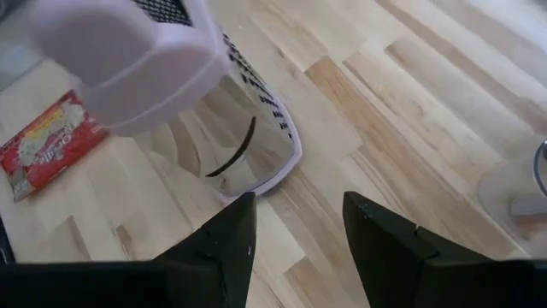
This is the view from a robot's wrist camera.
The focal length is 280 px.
Q: How far off is the grater at (171, 77) from the hand's fingertips in inches?
A: Estimated at 3.4 inches.
Q: Compute the depth of the packet at (47, 140) in camera coordinates. Give it in inches.
A: That's 15.0 inches.
Q: How far left or right should I steer the arm to line up with the packet at (47, 140) in inches?
A: Roughly 13.0 inches to the left.
